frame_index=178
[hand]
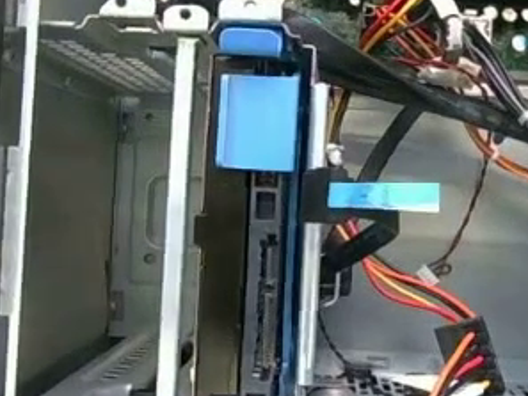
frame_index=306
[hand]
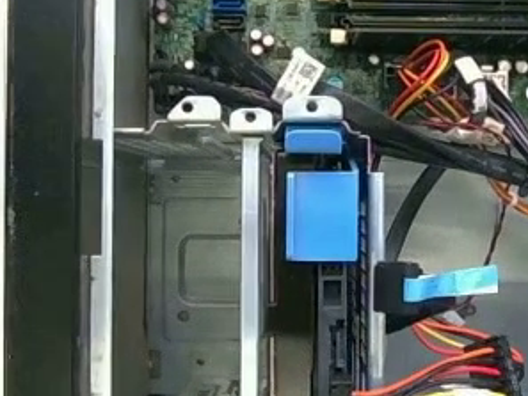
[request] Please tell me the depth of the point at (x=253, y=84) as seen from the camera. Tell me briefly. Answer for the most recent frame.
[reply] Around 28.6 cm.
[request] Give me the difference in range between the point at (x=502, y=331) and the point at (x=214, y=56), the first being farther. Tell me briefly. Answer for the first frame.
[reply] 14.2 cm, approximately.
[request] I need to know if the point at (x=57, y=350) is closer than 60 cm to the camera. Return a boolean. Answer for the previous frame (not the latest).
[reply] True
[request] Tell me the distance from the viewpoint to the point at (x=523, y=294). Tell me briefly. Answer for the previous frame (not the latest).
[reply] Maybe 34.2 cm.
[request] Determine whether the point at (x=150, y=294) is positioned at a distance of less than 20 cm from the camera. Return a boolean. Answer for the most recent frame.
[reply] False
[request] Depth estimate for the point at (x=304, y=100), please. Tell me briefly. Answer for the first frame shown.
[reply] Approximately 20.3 cm.
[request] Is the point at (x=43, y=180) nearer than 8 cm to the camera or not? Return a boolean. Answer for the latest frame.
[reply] False
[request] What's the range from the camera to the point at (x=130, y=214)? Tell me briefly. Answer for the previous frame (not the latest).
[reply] Approximately 35.6 cm.
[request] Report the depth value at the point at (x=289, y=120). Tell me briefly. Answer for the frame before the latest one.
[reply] Its depth is about 19.5 cm.
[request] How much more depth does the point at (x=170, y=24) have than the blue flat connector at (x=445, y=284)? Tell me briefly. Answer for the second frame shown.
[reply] 15.3 cm, approximately.
